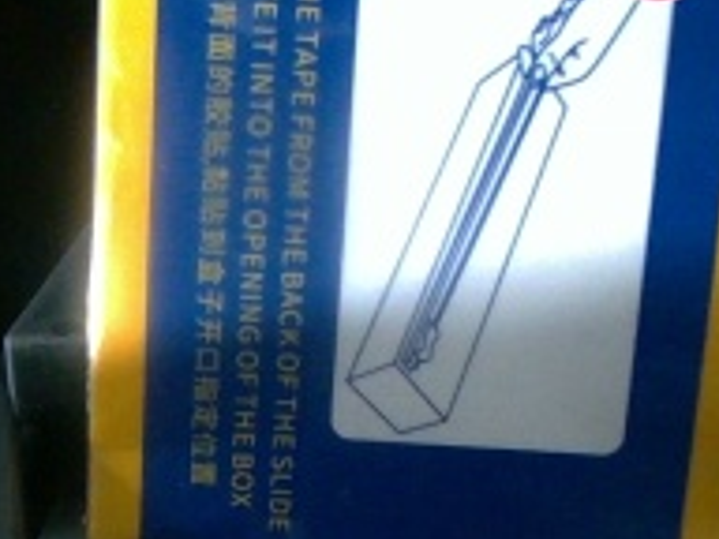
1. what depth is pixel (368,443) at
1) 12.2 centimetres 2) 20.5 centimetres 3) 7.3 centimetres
3
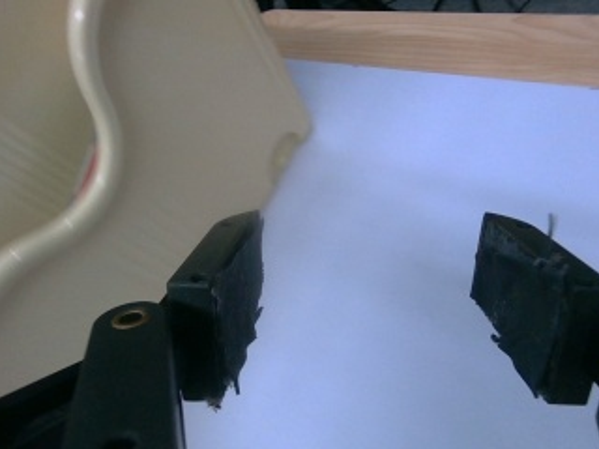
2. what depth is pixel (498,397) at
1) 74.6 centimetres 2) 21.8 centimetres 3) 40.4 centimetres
2
